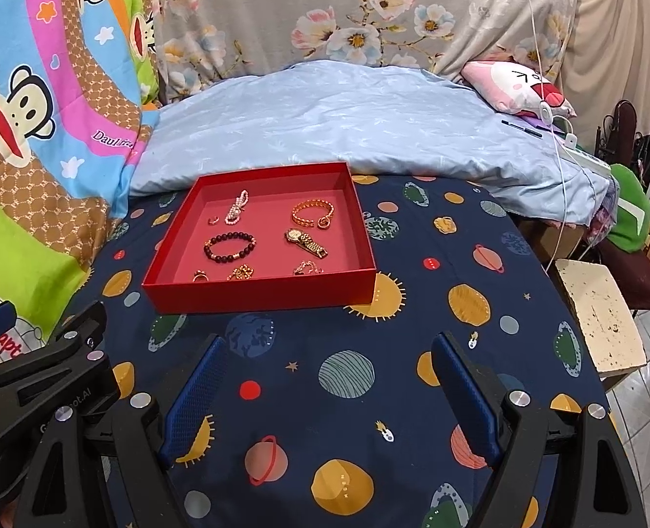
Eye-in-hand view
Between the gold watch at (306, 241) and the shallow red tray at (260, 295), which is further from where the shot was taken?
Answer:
The gold watch.
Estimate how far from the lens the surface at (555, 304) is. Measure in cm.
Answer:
29.1 cm.
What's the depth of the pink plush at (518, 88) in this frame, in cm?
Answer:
74.7 cm.
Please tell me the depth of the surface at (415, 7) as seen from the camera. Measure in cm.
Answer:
79.7 cm.
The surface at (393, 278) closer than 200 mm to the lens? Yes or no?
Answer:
No.
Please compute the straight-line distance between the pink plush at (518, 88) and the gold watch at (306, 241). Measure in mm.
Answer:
968 mm.
